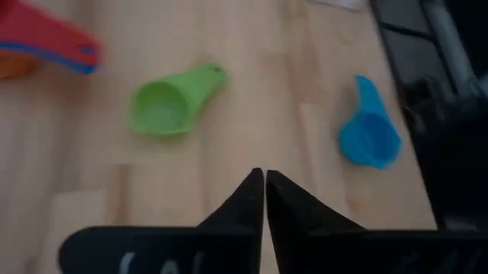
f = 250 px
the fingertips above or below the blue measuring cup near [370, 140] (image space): below
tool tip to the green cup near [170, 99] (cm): 19
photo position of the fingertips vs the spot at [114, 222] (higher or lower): higher
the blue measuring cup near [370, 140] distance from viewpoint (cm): 33
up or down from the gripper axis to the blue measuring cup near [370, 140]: down
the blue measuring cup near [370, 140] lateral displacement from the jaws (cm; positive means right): 16
